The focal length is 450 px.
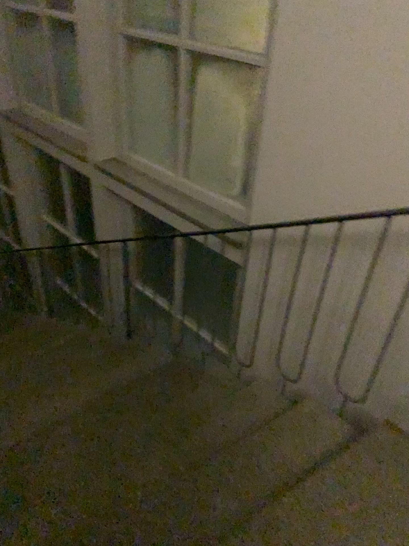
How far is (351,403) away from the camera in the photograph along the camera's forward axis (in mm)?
2275

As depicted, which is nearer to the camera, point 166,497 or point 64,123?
point 166,497

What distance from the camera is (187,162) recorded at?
9.88ft

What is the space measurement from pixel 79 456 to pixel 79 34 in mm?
2619

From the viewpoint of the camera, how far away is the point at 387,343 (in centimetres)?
206

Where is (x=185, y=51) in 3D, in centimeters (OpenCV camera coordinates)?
(-11, -128, 268)

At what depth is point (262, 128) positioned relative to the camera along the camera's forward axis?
2154 millimetres

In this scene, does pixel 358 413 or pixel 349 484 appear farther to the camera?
pixel 358 413

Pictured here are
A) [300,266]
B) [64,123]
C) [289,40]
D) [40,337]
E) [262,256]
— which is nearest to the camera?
[289,40]

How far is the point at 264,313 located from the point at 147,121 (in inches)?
61.1

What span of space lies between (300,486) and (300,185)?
1.28m

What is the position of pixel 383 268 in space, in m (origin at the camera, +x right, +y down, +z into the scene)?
(0.78, 0.01, 1.96)

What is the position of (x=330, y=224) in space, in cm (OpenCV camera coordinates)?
(58, -20, 207)

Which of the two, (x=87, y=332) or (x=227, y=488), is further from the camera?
(x=87, y=332)

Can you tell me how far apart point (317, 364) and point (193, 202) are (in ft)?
4.28

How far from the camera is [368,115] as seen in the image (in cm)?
176

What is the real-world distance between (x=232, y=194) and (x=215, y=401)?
1256 mm

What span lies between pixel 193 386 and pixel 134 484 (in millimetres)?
750

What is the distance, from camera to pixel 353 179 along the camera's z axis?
191 cm

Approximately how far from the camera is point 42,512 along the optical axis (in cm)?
164

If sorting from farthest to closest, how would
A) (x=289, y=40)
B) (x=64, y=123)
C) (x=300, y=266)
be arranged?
(x=64, y=123)
(x=300, y=266)
(x=289, y=40)

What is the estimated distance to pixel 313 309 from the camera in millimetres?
2332

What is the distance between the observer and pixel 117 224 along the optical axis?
375 centimetres
